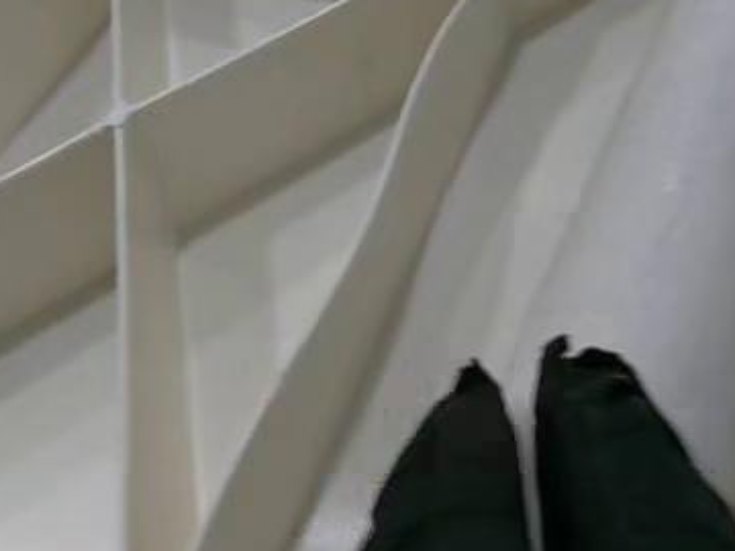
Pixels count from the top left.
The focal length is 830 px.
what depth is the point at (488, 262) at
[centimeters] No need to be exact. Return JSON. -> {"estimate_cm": 16}
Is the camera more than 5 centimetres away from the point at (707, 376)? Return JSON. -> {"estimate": true}
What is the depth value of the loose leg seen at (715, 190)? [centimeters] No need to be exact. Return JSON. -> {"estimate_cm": 12}
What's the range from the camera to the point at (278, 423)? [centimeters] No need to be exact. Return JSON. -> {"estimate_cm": 13}
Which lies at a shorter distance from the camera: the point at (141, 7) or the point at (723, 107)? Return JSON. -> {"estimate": "point at (723, 107)"}
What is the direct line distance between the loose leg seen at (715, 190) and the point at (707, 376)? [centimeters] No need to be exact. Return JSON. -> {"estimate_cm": 3}
